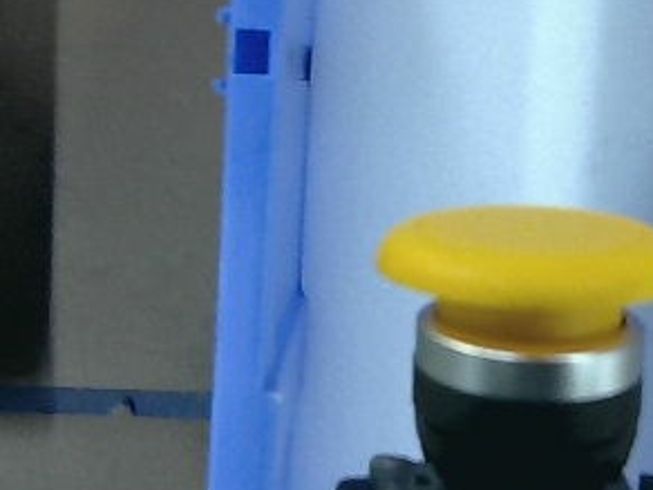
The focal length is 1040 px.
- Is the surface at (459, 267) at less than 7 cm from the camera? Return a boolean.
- False
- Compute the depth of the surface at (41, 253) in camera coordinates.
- 38.9 cm
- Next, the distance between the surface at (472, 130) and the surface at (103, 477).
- 18.7 cm
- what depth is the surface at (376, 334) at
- 35.7 cm
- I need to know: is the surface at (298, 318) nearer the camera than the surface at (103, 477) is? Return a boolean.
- True
